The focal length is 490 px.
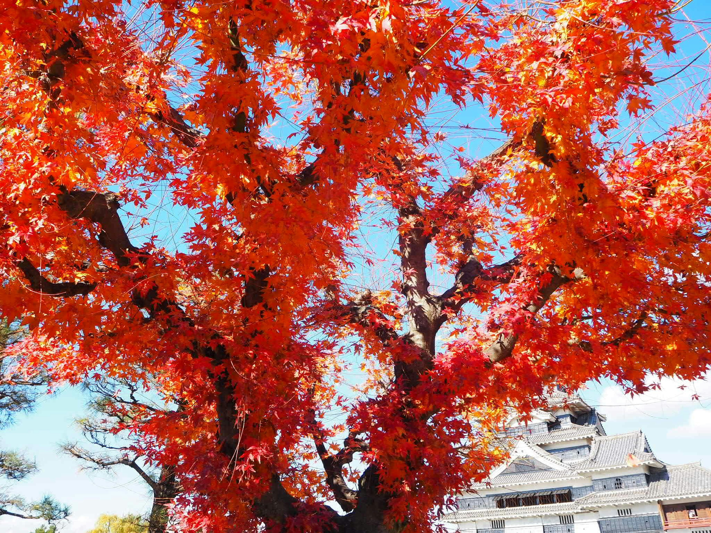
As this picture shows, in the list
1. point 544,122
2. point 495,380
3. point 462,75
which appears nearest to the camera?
point 462,75

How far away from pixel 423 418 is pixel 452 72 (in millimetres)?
3937

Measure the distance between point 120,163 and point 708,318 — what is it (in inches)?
243

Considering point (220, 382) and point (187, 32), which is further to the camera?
point (220, 382)

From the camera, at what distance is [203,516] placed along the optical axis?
4.73 m

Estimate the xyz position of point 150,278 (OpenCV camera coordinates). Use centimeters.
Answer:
(-179, 11, 427)

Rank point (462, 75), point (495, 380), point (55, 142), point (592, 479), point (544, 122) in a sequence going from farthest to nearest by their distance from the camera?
point (592, 479), point (495, 380), point (544, 122), point (55, 142), point (462, 75)

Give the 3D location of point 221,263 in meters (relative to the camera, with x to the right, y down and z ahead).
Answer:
(-1.18, -0.03, 4.31)

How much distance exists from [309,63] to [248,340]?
105 inches

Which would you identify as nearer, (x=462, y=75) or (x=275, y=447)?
(x=462, y=75)

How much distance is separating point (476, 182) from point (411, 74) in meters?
3.91

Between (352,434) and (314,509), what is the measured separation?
978 mm

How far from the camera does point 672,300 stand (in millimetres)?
5285

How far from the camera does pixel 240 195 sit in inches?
146

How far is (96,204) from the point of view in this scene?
420 cm

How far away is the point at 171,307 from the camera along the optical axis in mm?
4488

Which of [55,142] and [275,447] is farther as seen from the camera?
[275,447]

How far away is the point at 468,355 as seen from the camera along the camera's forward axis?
204 inches

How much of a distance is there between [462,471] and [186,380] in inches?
121

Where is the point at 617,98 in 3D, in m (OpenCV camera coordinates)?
(2.00, -1.28, 3.73)

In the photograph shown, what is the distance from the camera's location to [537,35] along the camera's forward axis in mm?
4270

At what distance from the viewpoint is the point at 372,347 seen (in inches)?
249

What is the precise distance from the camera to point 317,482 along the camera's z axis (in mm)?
6980
